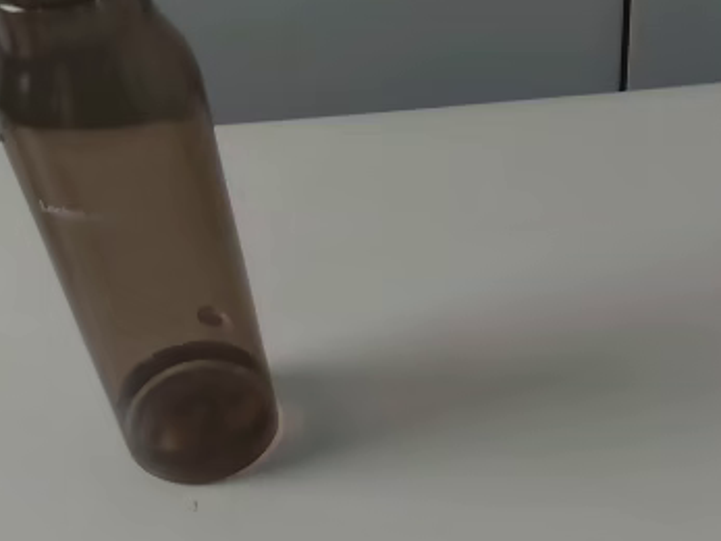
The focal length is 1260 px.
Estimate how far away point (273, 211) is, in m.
0.625
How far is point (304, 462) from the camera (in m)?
0.501
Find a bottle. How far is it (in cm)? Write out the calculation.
Position in the image: (96, 86)
Opposite edges: (39, 228), (223, 182)
Apparent span = √((223 - 39)² + (228 - 182)²) = 190 px
Actual span ≈ 6.0 cm
Depth = focal length × actual span / apparent span = 1260 × 6.0 / 190 = 39.8 cm
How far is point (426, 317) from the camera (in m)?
0.562
